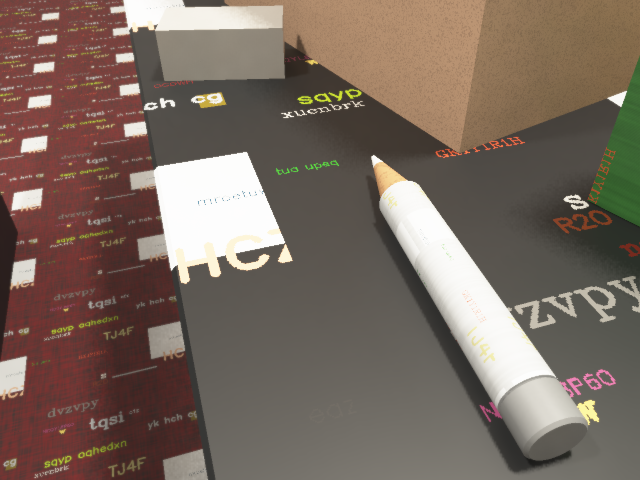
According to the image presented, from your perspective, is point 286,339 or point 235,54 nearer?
point 286,339

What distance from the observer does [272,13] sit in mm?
332

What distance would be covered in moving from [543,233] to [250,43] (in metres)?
0.190

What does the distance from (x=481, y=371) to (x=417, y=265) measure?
46 millimetres

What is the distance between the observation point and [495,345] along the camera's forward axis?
0.519ft

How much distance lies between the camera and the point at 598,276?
204 millimetres

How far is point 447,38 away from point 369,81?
6.8 cm

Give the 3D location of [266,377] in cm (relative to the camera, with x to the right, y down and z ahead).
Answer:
(-1.6, 4.1, 17.1)

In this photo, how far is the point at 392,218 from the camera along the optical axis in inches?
8.32

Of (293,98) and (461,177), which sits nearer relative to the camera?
(461,177)

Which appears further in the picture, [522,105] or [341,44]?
[341,44]

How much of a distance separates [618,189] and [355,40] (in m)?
0.155

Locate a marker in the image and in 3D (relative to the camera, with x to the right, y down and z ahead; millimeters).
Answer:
(481, 324), at (46, 24, 164)

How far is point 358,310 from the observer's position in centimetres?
19.1

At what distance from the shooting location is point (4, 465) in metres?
0.874

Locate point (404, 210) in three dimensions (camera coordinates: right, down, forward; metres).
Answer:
(0.030, -0.011, 0.207)

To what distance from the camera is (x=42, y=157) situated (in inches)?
61.41

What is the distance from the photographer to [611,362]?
0.174m
